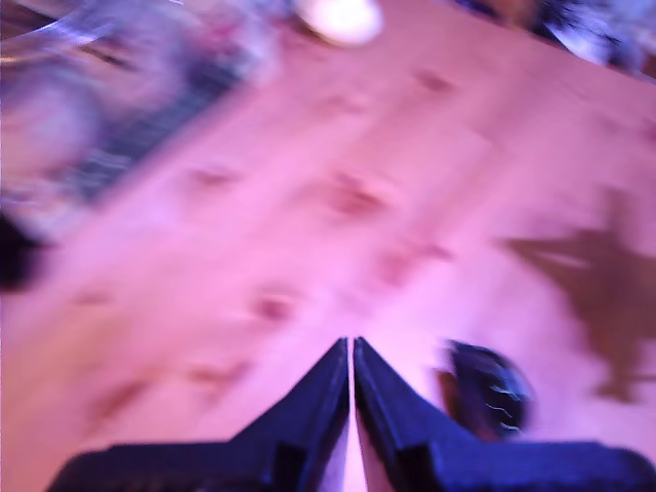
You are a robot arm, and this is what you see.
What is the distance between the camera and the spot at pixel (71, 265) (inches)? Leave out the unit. 14.9
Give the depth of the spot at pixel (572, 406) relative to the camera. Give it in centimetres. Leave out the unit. 31.8
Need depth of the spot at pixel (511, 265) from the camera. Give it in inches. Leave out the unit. 15.1
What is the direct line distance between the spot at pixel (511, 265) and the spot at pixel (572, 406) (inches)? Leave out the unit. 4.5
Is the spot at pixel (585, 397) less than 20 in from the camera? yes
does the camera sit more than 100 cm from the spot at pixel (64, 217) no
